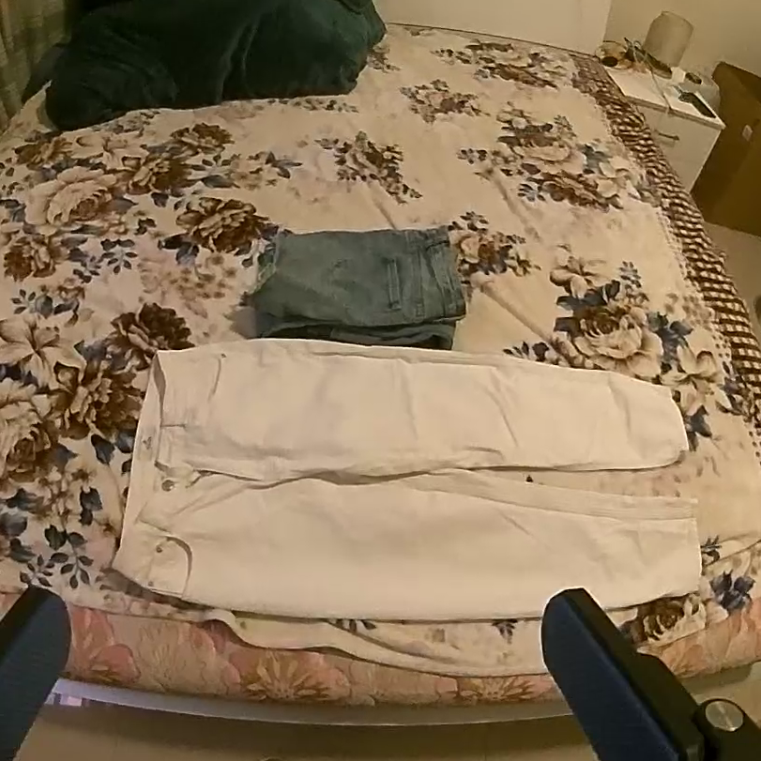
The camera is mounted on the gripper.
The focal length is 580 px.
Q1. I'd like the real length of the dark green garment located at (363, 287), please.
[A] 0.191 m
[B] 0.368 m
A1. [A] 0.191 m

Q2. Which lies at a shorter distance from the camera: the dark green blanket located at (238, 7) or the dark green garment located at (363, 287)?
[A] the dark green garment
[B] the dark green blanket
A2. [A] the dark green garment

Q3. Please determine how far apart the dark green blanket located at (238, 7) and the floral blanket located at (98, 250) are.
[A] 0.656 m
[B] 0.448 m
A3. [B] 0.448 m

